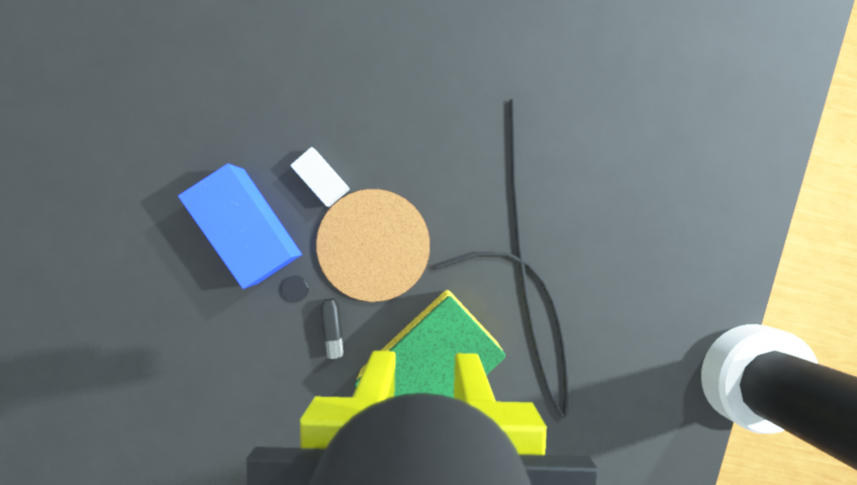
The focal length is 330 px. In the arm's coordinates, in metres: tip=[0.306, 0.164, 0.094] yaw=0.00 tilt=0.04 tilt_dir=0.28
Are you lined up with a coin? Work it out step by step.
Coin: pixel (294, 289)
Where the gripper would land: (420, 311)
Gap right in the picture ≈ -0.106 m
Gap up in the picture ≈ 0.017 m
Picture right, in the arm's axes = (cos(yaw), sin(yaw)) = (cos(0.00), sin(0.00)) = (1.000, 0.000)
Picture up, in the arm's axes = (-sin(yaw), cos(yaw)) = (0.000, 1.000)
Move = gap right × picture right + gap up × picture up = -0.106 × (1.000, 0.000) + 0.017 × (0.000, 1.000) = (-0.106, 0.017) m
New position = tip + move = (0.306, 0.164) + (-0.106, 0.017) = (0.200, 0.181) m
Length of the move = √((-0.106)² + 0.017²) = 0.107 m
Lined up (within 0.02 m)? 0.107 ≥ 0.02, so no
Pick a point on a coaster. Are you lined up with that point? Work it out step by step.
Coaster: pixel (373, 245)
Where the gripper would land: (420, 311)
Gap right in the picture ≈ -0.041 m
Gap up in the picture ≈ 0.056 m
Picture right, in the arm's axes = (cos(yaw), sin(yaw)) = (cos(0.00), sin(0.00)) = (1.000, 0.000)
Picture up, in the arm's axes = (-sin(yaw), cos(yaw)) = (0.000, 1.000)
Move = gap right × picture right + gap up × picture up = -0.041 × (1.000, 0.000) + 0.056 × (0.000, 1.000) = (-0.041, 0.056) m
New position = tip + move = (0.306, 0.164) + (-0.041, 0.056) = (0.265, 0.220) m
Length of the move = √((-0.041)² + 0.056²) = 0.069 m
Lined up (within 0.02 m)? 0.069 ≥ 0.02, so no
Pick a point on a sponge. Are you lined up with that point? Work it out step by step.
Sponge: pixel (438, 348)
Where the gripper would land: (420, 311)
Gap right in the picture ≈ 0.014 m
Gap up in the picture ≈ -0.022 m
Picture right, in the arm's axes = (cos(yaw), sin(yaw)) = (cos(0.00), sin(0.00)) = (1.000, 0.000)
Picture up, in the arm's axes = (-sin(yaw), cos(yaw)) = (0.000, 1.000)
Move = gap right × picture right + gap up × picture up = 0.014 × (1.000, 0.000) + (-0.022) × (0.000, 1.000) = (0.014, -0.022) m
New position = tip + move = (0.306, 0.164) + (0.014, -0.022) = (0.320, 0.142) m
Length of the move = √(0.014² + (-0.022)²) = 0.026 m
Lined up (within 0.02 m)? 0.026 ≥ 0.02, so no
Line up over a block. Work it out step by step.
Block: pixel (319, 177)
Where the gripper would land: (420, 311)
Gap right in the picture ≈ -0.083 m
Gap up in the picture ≈ 0.110 m
Picture right, in the arm's axes = (cos(yaw), sin(yaw)) = (cos(0.00), sin(0.00)) = (1.000, 0.000)
Picture up, in the arm's axes = (-sin(yaw), cos(yaw)) = (0.000, 1.000)
Move = gap right × picture right + gap up × picture up = -0.083 × (1.000, 0.000) + 0.110 × (0.000, 1.000) = (-0.083, 0.110) m
New position = tip + move = (0.306, 0.164) + (-0.083, 0.110) = (0.223, 0.274) m
Length of the move = √((-0.083)² + 0.110²) = 0.138 m
Already lined up (within 0.02 m)? 0.138 ≥ 0.02, so no
